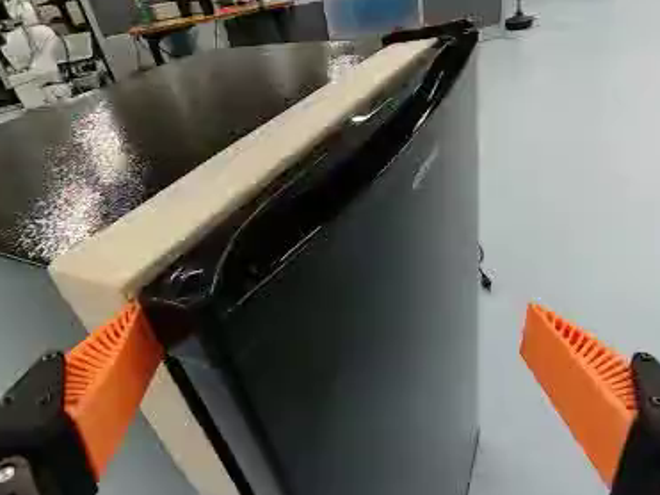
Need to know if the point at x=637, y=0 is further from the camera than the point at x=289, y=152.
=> yes
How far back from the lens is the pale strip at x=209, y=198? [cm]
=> Around 22 centimetres.
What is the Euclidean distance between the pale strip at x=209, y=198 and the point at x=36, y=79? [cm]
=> About 278 centimetres apart.
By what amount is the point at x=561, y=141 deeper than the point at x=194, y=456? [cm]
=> That's about 168 centimetres.
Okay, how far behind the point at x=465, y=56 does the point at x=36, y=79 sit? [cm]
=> Roughly 193 centimetres farther from the camera.
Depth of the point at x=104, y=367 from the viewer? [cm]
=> It's about 14 centimetres away.
